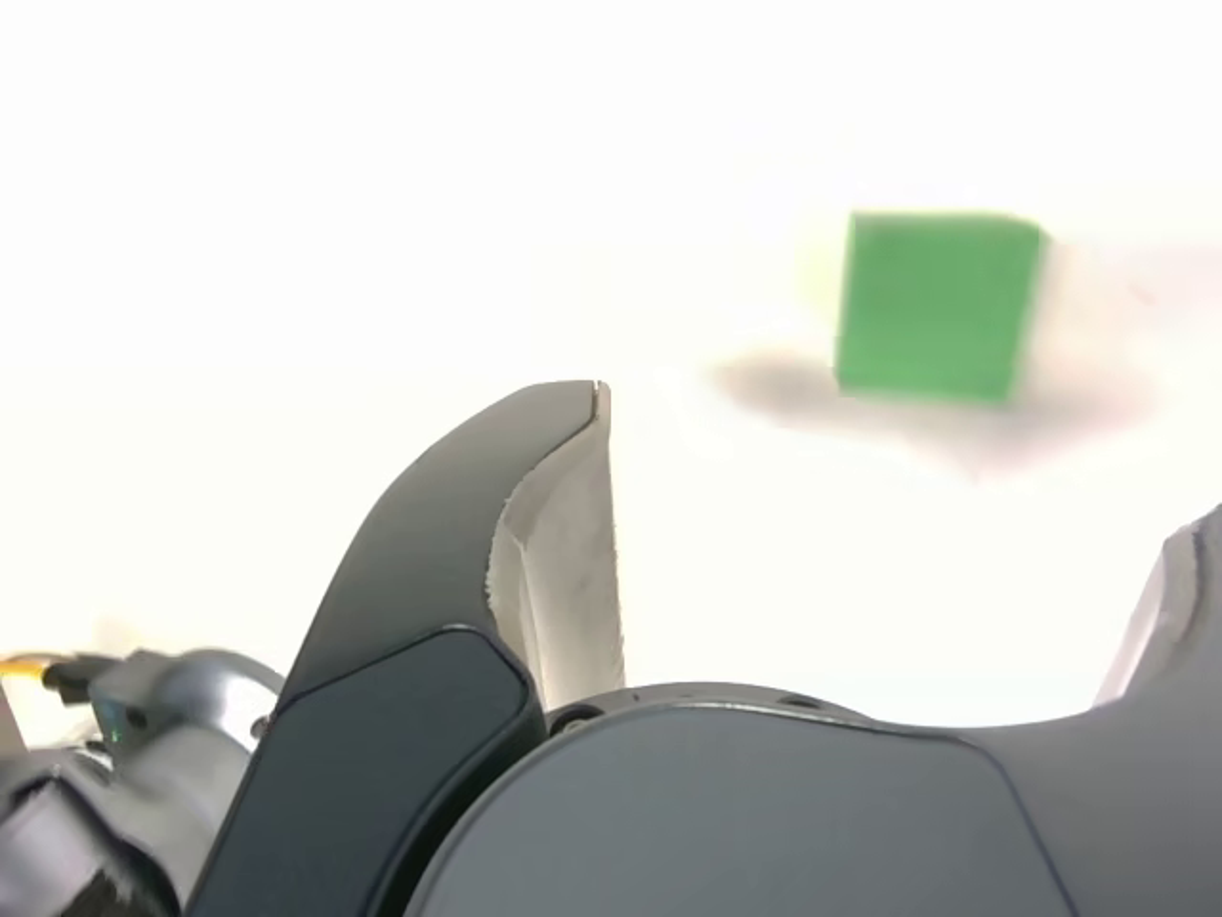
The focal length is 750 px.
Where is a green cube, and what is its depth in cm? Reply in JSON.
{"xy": [940, 306], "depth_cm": 21.0}
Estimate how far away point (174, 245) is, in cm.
26.7
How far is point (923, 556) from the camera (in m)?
0.24
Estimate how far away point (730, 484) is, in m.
0.25
